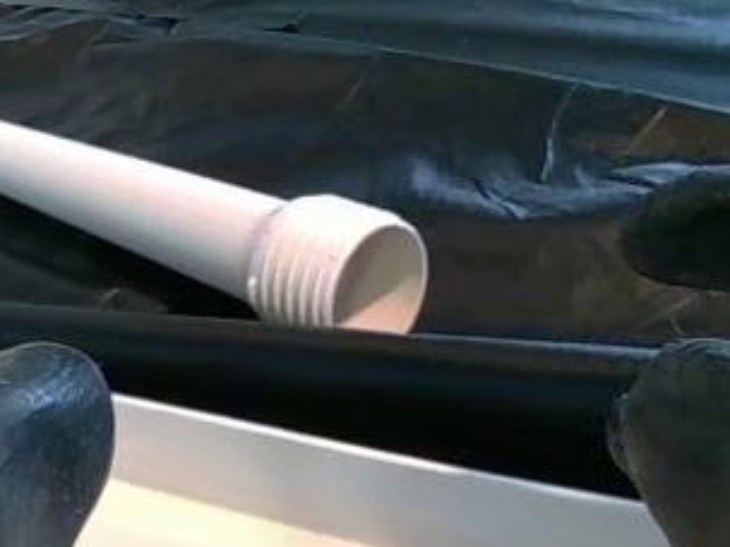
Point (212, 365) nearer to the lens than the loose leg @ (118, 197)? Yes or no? Yes
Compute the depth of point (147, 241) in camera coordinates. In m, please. About 0.30 metres
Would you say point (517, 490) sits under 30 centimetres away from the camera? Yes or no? Yes
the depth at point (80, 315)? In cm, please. About 26 centimetres
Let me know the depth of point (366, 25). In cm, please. About 47 centimetres
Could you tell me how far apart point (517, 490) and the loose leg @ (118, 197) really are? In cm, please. About 18 centimetres
